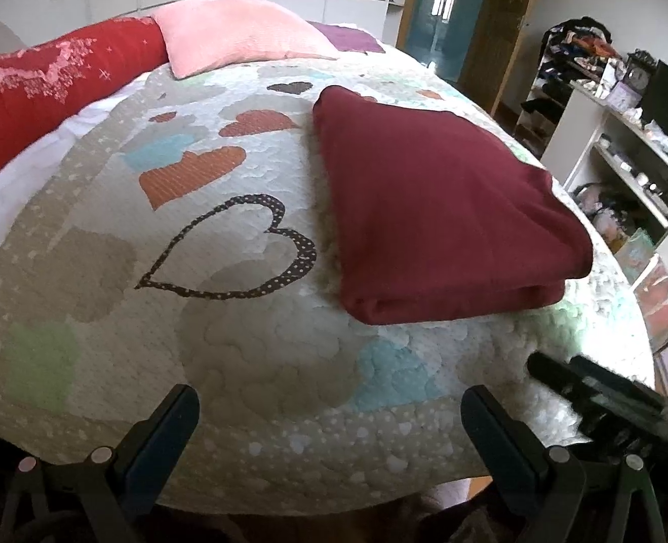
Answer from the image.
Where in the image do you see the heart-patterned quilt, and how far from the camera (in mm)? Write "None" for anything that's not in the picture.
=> 241,360, 169 mm
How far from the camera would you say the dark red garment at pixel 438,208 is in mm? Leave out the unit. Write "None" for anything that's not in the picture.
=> 173
